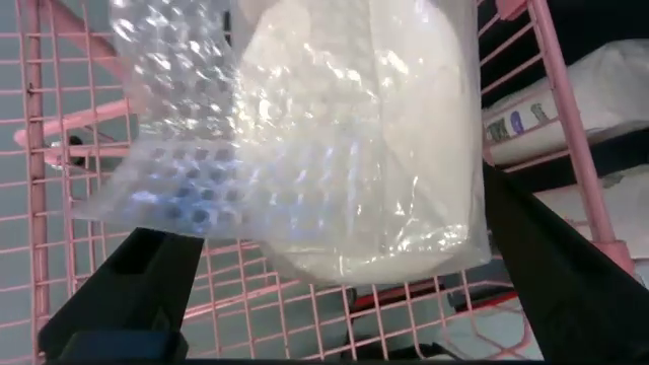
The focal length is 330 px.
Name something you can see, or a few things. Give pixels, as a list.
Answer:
- pack (364, 152)

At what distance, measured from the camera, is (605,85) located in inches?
10.48

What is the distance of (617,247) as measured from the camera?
16.7 cm

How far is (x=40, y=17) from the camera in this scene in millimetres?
291

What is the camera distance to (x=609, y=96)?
26.8 centimetres
